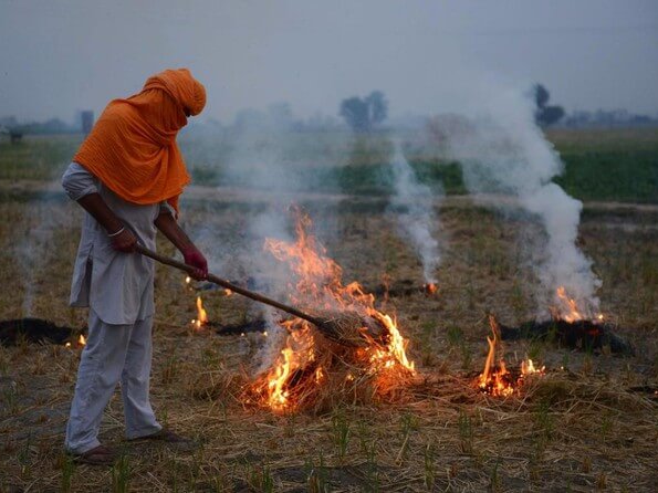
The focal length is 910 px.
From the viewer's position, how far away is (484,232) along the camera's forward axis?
14.6 meters

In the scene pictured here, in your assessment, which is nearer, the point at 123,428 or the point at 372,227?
the point at 123,428

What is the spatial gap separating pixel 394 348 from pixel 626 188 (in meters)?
18.0

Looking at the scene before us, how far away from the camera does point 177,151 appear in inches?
209

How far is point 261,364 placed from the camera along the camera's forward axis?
6644mm

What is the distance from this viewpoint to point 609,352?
7204mm

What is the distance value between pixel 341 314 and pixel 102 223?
1.87m

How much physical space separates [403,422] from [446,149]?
11491 mm

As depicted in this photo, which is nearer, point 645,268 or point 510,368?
point 510,368

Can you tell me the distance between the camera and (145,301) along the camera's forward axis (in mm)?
5101

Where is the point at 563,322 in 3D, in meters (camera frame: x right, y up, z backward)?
(2.01, -0.65, -7.80)

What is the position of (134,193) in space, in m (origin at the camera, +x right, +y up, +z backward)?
(-1.04, 0.28, -4.91)

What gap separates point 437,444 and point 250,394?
143 centimetres

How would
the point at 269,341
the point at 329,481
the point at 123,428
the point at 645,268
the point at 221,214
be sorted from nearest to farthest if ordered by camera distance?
1. the point at 329,481
2. the point at 123,428
3. the point at 269,341
4. the point at 645,268
5. the point at 221,214

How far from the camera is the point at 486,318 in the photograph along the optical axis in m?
8.55

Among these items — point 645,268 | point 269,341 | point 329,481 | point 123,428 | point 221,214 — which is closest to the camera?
point 329,481

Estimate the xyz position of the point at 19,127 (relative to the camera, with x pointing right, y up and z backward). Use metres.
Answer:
(-10.37, 3.98, -30.66)

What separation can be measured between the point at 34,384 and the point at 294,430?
7.06ft

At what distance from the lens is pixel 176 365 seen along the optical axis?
7000 mm

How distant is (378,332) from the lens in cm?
611

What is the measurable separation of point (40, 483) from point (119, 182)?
159 cm

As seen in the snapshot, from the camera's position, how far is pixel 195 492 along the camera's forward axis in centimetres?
450

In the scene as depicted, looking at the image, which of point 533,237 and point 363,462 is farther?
point 533,237
